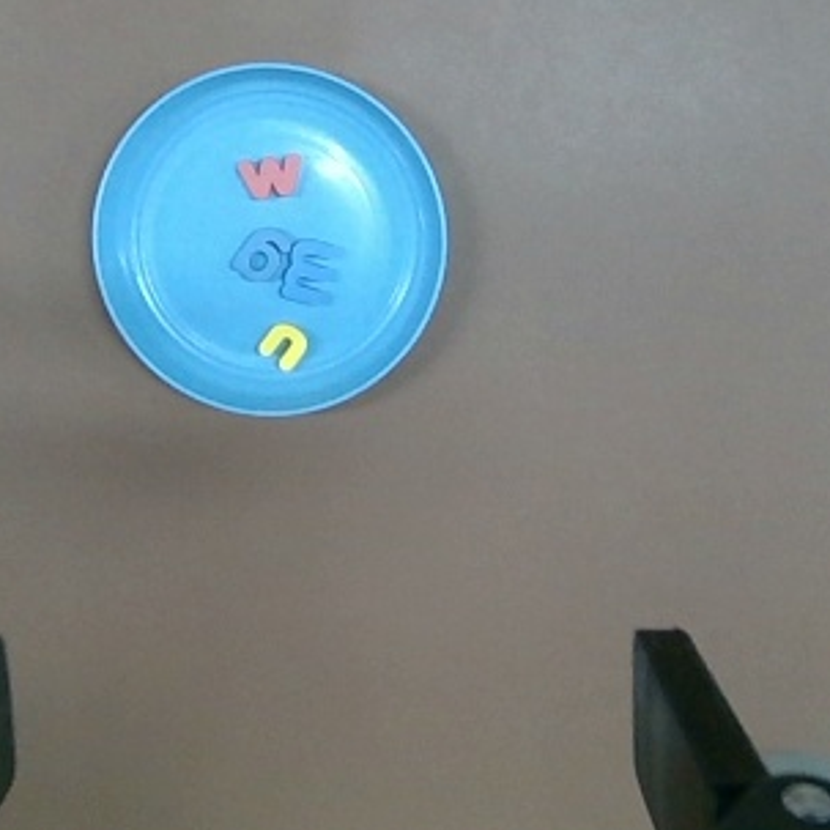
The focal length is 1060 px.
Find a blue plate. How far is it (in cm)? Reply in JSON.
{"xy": [269, 236], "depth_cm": 61.3}
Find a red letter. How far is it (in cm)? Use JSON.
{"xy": [269, 176], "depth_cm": 61.0}
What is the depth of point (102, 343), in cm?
62.1
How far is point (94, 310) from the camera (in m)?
0.619
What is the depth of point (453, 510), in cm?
63.3
